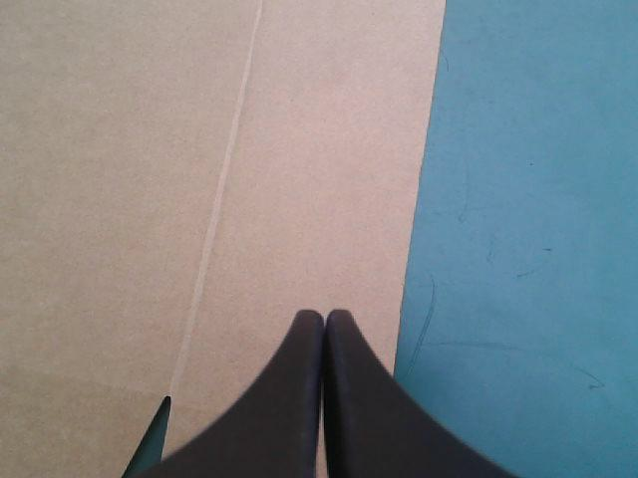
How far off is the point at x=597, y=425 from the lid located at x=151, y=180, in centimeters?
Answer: 24.3 centimeters.
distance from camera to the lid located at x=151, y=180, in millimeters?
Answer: 259 millimeters.
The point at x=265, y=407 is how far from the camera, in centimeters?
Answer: 7.7 centimeters.
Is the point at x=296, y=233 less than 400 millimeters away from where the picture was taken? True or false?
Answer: True.
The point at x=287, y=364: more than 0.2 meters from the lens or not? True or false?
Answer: False.
